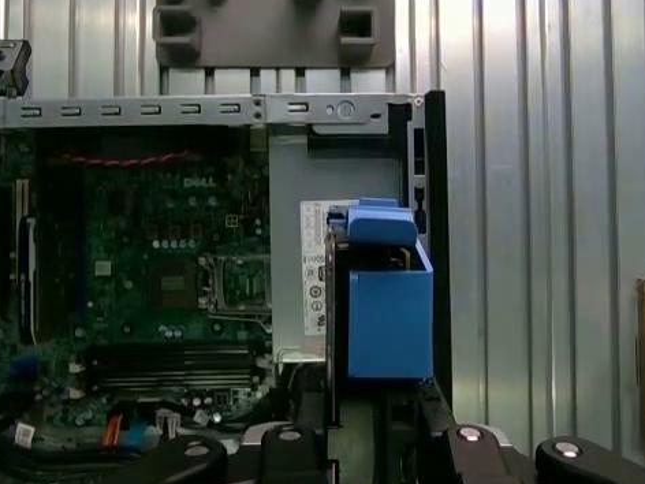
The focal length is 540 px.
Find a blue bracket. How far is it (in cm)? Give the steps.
Pixel: (390, 300)
Edges: (350, 290), (432, 289)
Span in the image = sqrt((432 - 350)^2 + (290 - 289)^2) = 82 px
True span ≈ 1.9 cm
Depth = focal length * true span / span in the image = 540 * 1.9 / 82 = 12.5 cm
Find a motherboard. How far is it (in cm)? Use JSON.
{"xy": [126, 244], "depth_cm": 44.8}
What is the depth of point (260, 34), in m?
0.469
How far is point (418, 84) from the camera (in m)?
0.478
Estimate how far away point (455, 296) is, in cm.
47.3
